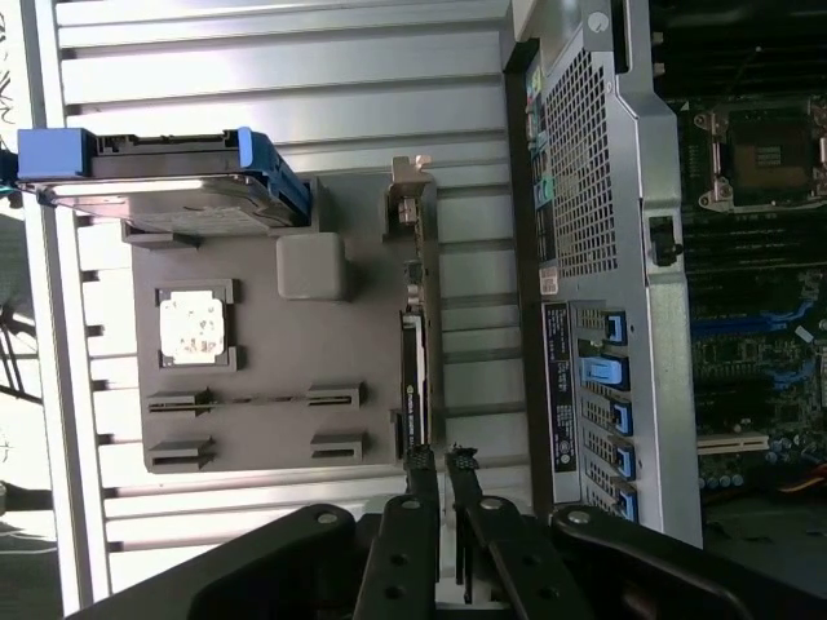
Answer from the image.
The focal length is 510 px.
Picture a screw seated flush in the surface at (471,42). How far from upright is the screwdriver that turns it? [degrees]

0°

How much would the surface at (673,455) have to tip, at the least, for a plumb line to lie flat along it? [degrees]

88°

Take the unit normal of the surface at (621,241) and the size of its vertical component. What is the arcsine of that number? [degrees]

1°

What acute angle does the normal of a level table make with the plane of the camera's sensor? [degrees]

89°

